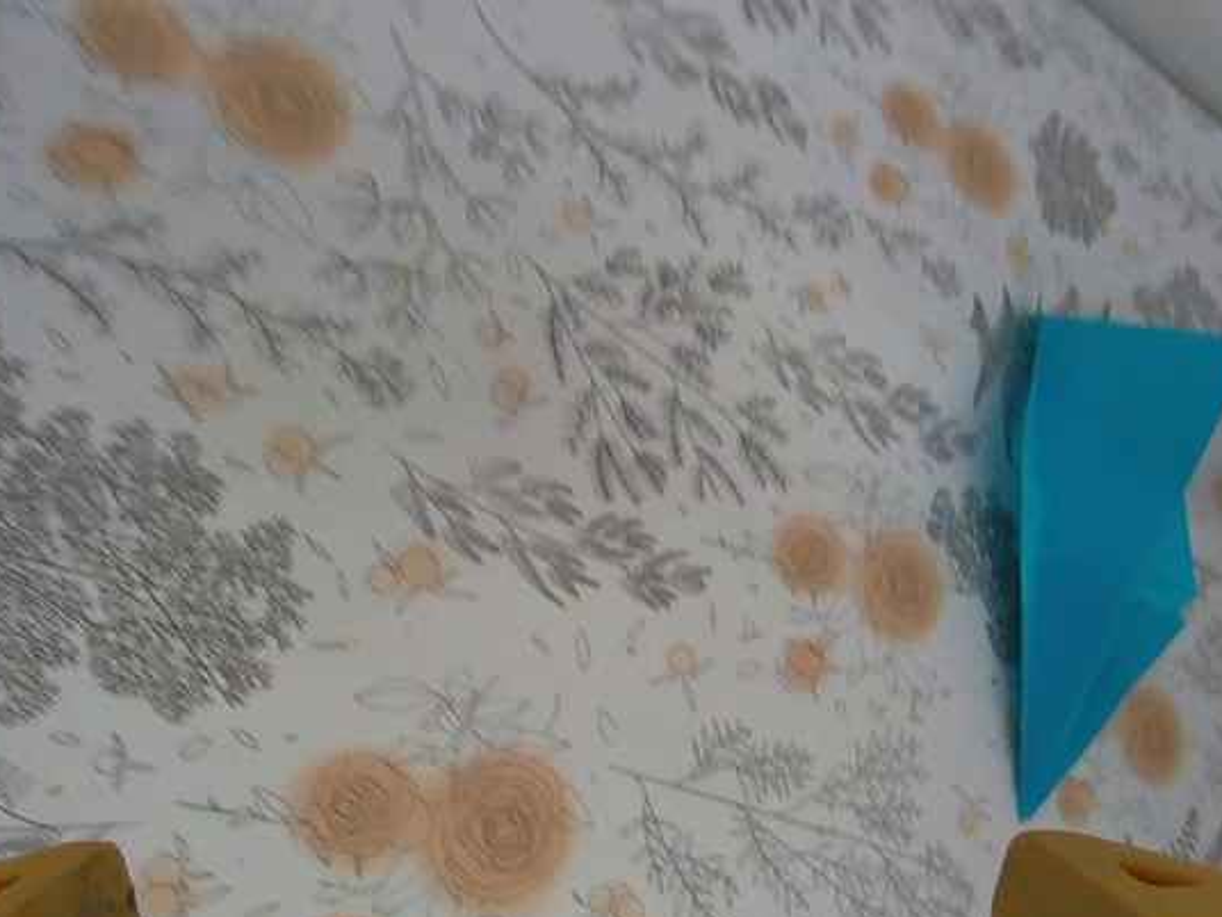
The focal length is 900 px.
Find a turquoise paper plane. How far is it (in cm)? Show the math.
Pixel: (1125, 409)
Edges: (1084, 750), (1146, 328)
Apparent span = sqrt((1146 - 1084)^2 + (750 - 328)^2) = 427 px
Real span: about 16.2 cm
Distance from the camera = focal length * real span / apparent span = 900 * 16.2 / 427 = 34.1 cm
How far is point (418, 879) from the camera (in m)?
0.243
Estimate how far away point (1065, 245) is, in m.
0.399
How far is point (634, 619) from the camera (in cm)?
28.2
